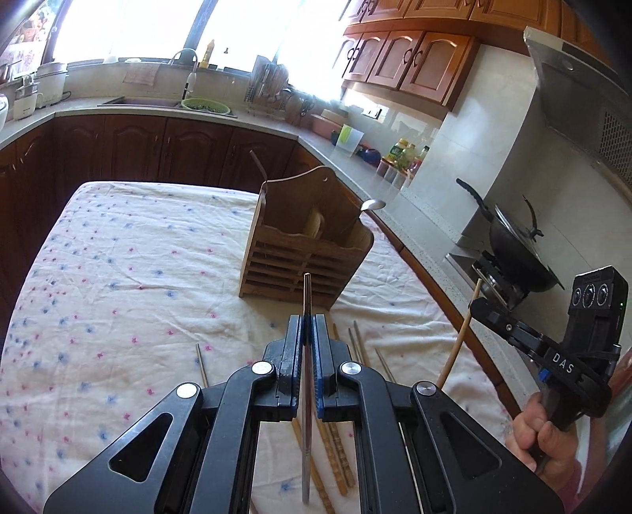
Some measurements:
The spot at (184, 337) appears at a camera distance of 245 mm.
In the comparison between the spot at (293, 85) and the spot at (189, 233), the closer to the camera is the spot at (189, 233).
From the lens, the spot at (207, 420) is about 66 mm away.
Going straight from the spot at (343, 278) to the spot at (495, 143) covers 820 mm.
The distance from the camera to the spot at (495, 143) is 598 mm.
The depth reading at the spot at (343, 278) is 331 mm.
